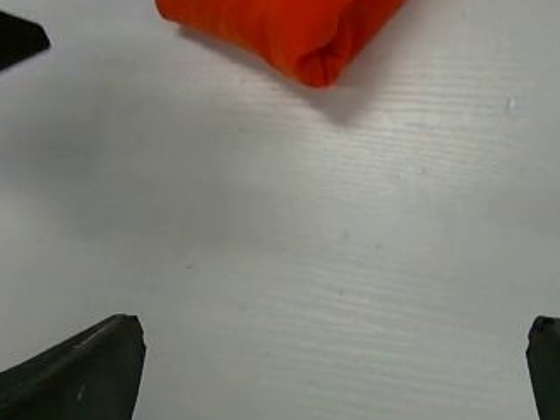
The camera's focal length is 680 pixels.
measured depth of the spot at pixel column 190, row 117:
35 centimeters
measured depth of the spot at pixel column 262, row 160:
33 centimeters
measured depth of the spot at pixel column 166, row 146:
36 centimeters
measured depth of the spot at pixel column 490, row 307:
28 centimeters
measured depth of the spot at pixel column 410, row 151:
31 centimeters
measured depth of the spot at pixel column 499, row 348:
28 centimeters
